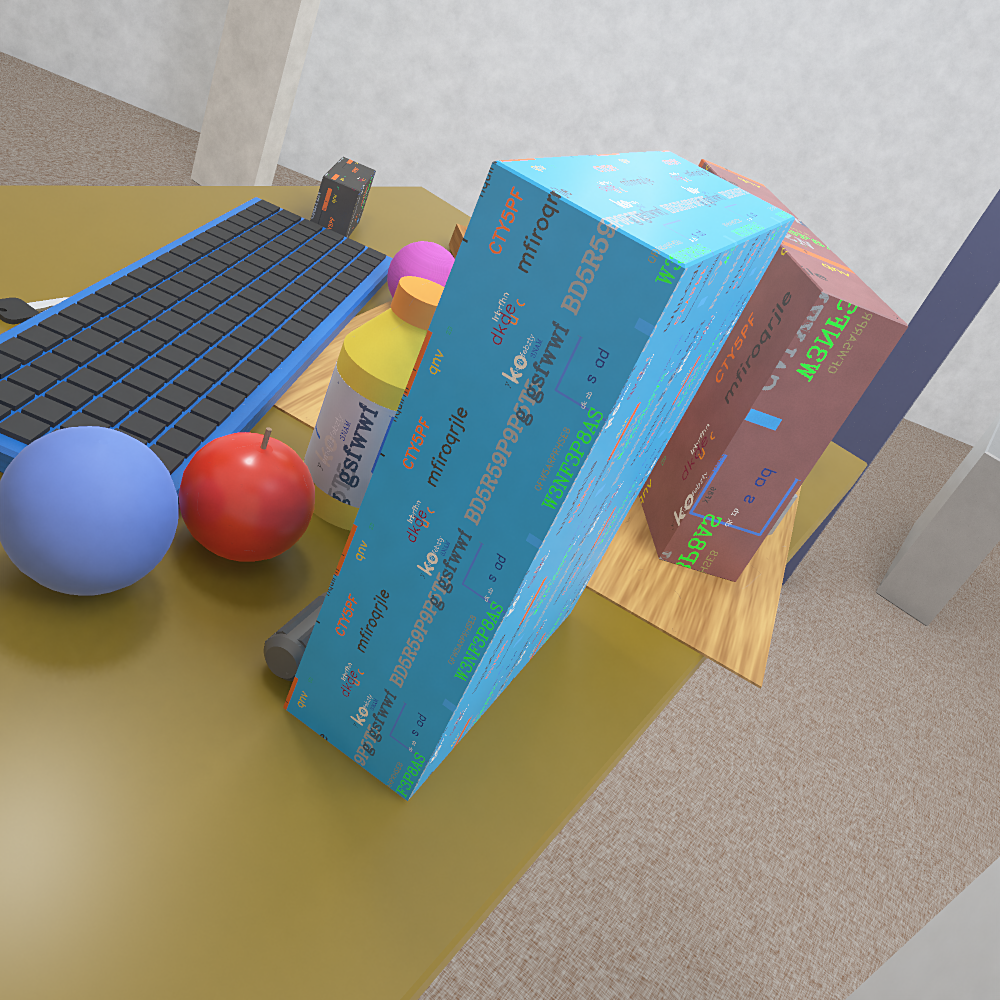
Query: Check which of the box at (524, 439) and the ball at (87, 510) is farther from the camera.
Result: the ball
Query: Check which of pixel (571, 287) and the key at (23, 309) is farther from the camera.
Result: the key at (23, 309)
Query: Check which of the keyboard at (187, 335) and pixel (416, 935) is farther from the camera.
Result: the keyboard at (187, 335)
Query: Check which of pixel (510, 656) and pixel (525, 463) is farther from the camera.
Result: pixel (510, 656)
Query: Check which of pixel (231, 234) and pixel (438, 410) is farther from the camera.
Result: pixel (231, 234)
